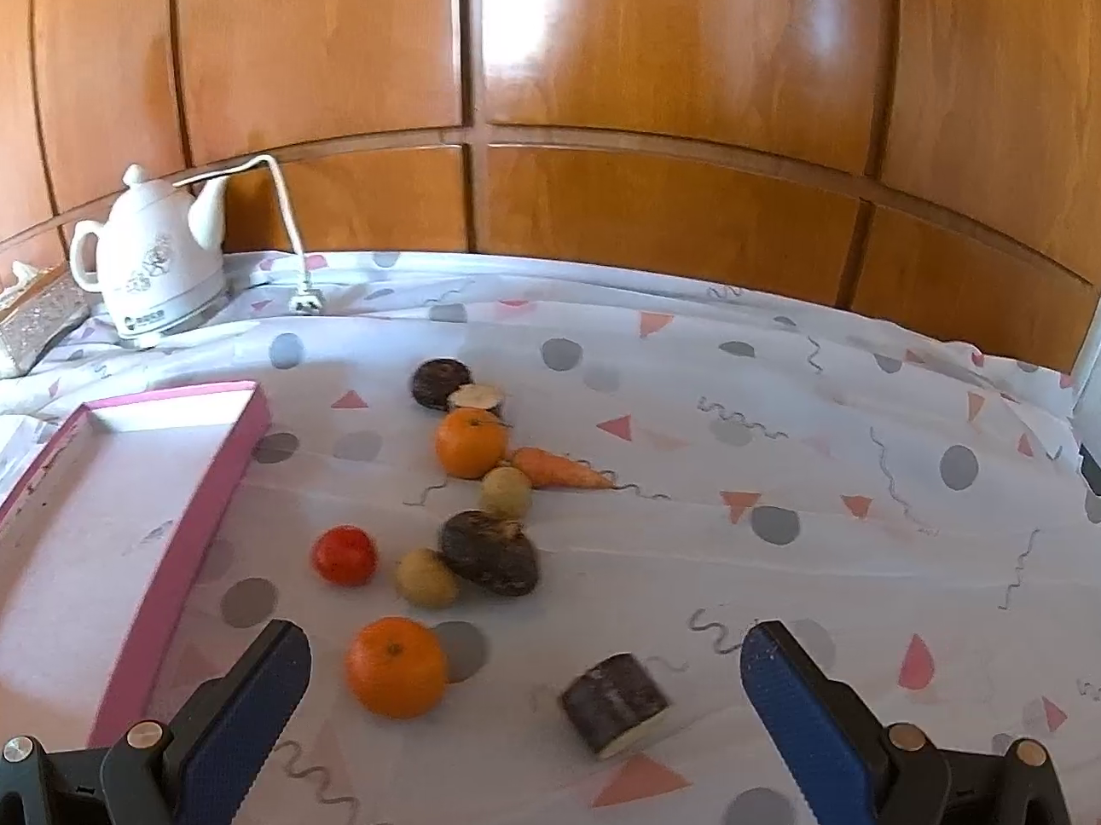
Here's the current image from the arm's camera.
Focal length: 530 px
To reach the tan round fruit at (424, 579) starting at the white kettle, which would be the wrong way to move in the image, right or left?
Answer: Left
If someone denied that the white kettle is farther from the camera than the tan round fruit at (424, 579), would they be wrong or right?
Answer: Wrong
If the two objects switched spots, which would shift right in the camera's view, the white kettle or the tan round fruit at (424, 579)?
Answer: The white kettle
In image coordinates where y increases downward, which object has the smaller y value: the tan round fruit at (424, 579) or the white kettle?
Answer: The white kettle
